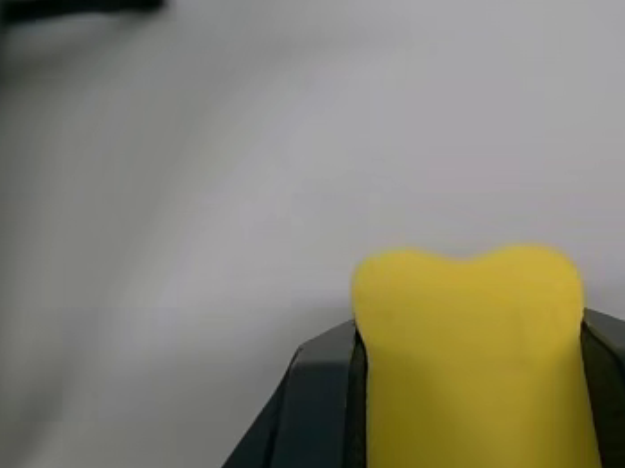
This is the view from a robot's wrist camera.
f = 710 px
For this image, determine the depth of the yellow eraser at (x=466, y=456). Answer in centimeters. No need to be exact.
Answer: 8 centimeters
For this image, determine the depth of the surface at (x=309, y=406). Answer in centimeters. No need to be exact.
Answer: 7 centimeters
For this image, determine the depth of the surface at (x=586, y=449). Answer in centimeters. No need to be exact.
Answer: 8 centimeters
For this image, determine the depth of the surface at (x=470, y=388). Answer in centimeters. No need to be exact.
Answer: 8 centimeters
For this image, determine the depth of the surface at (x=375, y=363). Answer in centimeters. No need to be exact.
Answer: 9 centimeters
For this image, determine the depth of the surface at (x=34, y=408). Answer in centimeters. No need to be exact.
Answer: 11 centimeters
